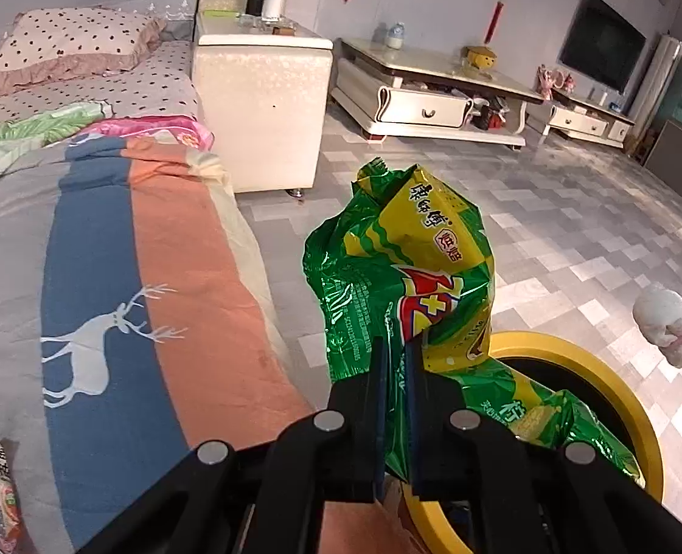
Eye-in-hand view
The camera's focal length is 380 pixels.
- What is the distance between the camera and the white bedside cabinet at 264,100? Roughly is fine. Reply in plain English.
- The depth of the white bedside cabinet at 264,100 is 110 cm.
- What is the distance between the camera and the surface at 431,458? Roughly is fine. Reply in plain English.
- The depth of the surface at 431,458 is 7 cm.
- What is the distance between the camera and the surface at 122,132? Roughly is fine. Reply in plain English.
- The depth of the surface at 122,132 is 60 cm.
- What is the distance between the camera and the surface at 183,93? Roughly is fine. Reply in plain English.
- The depth of the surface at 183,93 is 90 cm.
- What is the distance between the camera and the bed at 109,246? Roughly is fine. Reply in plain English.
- The depth of the bed at 109,246 is 39 cm.
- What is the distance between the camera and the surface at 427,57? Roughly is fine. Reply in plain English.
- The depth of the surface at 427,57 is 207 cm.
